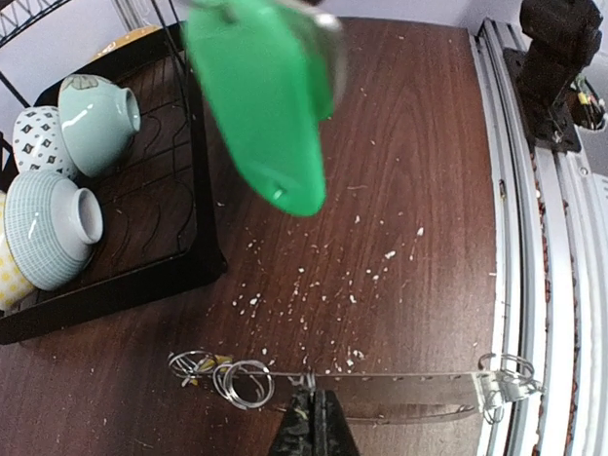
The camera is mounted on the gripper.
distance camera the yellow-headed key at (202, 366)
Answer in cm. Tell me briefly. Somewhere near 22.5 cm.
distance camera the green tag at (264, 100)
Answer in cm. Tell me briefly. Somewhere near 4.3 cm.
distance camera the spot at pixel (340, 269)
Answer in cm. Tell me briefly. Somewhere near 24.9 cm.
